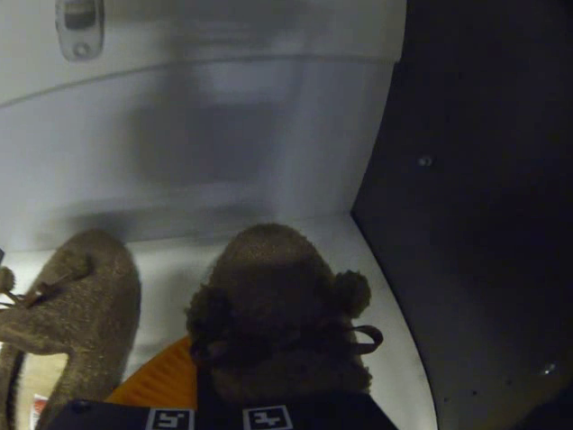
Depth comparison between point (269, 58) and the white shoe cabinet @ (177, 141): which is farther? white shoe cabinet @ (177, 141)
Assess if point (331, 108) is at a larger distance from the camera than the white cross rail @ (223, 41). Yes.
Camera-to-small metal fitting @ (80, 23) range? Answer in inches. 3.4
